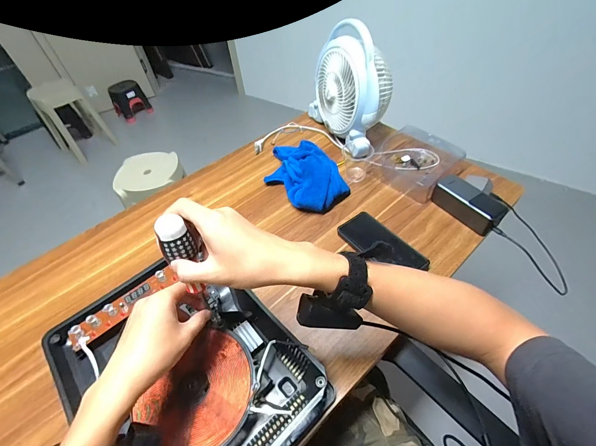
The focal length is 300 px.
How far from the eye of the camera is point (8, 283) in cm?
56.6

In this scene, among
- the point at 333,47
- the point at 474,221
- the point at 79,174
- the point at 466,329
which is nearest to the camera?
the point at 466,329

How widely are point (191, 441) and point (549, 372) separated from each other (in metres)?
0.380

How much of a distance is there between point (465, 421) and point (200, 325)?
0.423 m

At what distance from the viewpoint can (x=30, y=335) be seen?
0.503 metres

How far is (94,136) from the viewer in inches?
86.13

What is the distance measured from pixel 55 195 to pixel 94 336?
7.010 feet

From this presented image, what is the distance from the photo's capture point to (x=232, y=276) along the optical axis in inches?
11.16

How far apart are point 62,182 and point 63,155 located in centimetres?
19.8

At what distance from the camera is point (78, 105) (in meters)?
2.118

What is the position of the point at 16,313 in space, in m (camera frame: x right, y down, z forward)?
(-0.497, 0.160, 0.528)

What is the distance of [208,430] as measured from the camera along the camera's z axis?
1.182 ft

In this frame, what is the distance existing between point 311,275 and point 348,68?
567 millimetres

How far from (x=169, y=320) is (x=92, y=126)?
2455 mm

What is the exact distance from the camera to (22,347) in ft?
1.611

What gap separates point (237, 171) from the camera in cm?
75.7

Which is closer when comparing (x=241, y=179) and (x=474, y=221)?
(x=474, y=221)

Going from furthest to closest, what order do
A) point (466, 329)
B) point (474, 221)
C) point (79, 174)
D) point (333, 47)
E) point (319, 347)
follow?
1. point (79, 174)
2. point (333, 47)
3. point (474, 221)
4. point (319, 347)
5. point (466, 329)

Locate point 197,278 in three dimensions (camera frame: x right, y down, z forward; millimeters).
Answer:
(-96, 53, 287)

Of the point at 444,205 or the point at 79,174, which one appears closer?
the point at 444,205

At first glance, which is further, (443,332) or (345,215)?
(345,215)

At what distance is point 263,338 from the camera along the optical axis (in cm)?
44.6

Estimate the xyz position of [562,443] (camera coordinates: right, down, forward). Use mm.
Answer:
(203, 169, 229)
